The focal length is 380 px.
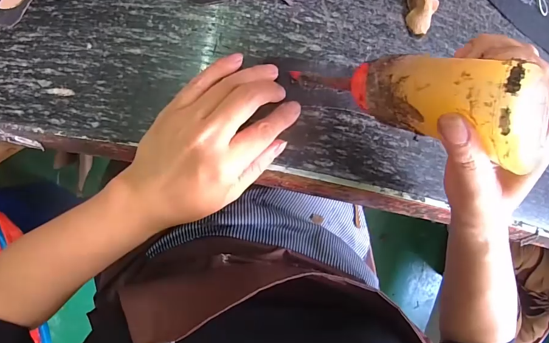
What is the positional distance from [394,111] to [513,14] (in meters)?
0.281

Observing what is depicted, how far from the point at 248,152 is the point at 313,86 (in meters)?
0.085

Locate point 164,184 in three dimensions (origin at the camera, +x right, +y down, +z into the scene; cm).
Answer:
(-7.5, 0.8, 24.9)

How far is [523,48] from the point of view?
15.4cm

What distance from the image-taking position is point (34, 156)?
98.3 centimetres

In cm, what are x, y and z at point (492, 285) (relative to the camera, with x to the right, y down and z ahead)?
(17.8, 8.4, 25.4)

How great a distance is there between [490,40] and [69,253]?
0.987 feet

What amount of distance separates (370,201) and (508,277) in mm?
150

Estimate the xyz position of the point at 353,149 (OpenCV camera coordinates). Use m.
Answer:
(0.066, -0.019, 0.307)

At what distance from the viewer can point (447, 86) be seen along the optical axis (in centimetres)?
15.4

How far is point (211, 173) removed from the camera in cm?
24.0

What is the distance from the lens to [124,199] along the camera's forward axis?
0.257 metres

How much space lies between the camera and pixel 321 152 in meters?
0.302

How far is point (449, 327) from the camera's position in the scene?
319 millimetres

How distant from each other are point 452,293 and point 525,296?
85.1 cm

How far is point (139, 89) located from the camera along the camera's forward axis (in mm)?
274

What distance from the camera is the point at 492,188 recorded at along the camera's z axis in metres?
0.178
